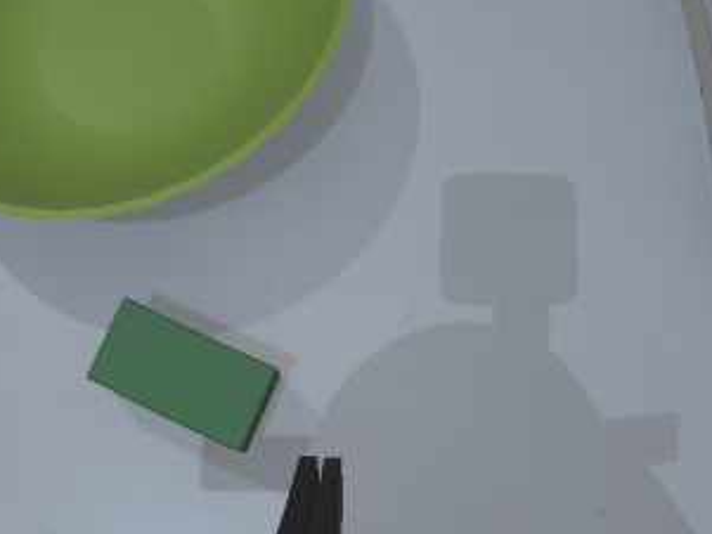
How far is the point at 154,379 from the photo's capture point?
193 mm

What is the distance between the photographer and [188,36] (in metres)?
0.243

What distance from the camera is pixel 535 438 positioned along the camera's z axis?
22.0 centimetres

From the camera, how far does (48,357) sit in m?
0.215

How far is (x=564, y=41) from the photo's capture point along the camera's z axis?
0.852ft

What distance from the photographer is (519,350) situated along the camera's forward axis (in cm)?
22.7

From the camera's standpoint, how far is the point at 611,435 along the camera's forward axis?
0.222 metres

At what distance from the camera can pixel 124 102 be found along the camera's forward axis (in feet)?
0.770

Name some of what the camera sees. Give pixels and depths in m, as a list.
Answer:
- bowl (114, 17): 0.243 m
- block (183, 376): 0.194 m
